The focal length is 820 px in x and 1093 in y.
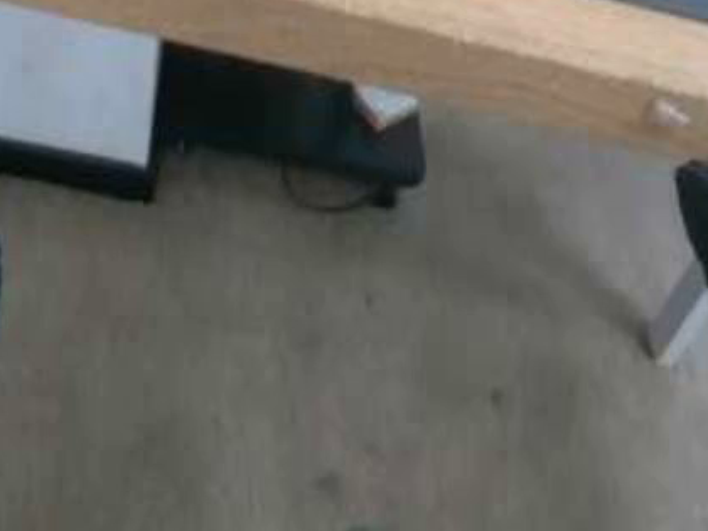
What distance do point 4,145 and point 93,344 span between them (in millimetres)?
262

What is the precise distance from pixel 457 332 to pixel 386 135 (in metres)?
0.252

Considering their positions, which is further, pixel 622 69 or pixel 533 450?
pixel 533 450

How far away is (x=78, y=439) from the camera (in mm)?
937

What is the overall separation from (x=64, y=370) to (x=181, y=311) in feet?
0.540

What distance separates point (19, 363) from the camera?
963 mm

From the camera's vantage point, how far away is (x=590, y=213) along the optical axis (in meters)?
1.428

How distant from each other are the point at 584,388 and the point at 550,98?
0.998 m

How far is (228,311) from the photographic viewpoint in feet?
3.597

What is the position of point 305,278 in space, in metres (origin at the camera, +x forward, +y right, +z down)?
(1.165, -0.068, 0.014)

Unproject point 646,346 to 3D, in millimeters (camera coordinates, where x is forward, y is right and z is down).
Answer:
(1293, 438, 88)

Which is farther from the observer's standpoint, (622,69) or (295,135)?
(295,135)

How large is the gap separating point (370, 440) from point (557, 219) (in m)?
0.514

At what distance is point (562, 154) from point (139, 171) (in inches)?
30.37

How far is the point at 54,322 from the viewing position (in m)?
1.007

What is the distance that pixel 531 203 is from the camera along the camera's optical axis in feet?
4.596

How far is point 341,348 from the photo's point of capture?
3.667ft

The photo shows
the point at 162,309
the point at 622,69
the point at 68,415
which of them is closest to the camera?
the point at 622,69

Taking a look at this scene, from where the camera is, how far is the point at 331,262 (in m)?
1.194

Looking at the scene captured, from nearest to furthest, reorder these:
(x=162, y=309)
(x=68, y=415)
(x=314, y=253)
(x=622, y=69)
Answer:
(x=622, y=69), (x=68, y=415), (x=162, y=309), (x=314, y=253)

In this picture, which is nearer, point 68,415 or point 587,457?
point 68,415

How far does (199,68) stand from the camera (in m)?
1.224

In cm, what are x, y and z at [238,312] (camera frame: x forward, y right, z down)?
(109.7, -15.4, 4.8)
